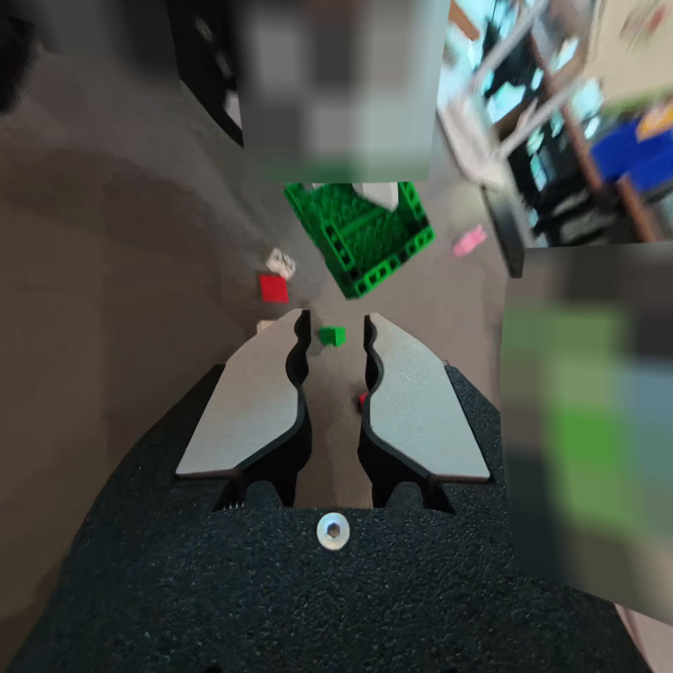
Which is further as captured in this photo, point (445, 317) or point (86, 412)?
point (445, 317)

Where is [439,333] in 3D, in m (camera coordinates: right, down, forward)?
(0.097, -0.003, 0.268)

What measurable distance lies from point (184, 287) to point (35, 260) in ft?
0.176

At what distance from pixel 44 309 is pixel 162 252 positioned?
5.3 cm

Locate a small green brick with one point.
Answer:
(332, 335)

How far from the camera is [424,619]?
0.040 meters

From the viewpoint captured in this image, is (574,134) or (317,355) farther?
(574,134)

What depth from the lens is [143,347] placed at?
0.127 metres

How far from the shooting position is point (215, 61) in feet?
0.407

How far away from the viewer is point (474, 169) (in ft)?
1.443

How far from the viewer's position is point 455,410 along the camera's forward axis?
7.7 centimetres

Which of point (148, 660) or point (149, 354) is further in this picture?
point (149, 354)

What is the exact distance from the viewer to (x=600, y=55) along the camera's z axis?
11.28 inches

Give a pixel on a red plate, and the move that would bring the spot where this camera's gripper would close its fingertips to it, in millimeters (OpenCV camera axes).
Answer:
[273, 288], offset (-38, -19, 27)

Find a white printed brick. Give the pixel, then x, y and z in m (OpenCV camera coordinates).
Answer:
[280,262], at (-0.034, -0.046, 0.173)

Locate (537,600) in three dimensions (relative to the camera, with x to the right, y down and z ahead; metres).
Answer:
(0.030, 0.039, 0.042)

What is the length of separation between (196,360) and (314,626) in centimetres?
12.2

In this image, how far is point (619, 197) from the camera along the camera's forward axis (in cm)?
131.3

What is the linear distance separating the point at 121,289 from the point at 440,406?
142mm

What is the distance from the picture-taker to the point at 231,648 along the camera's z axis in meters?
0.038
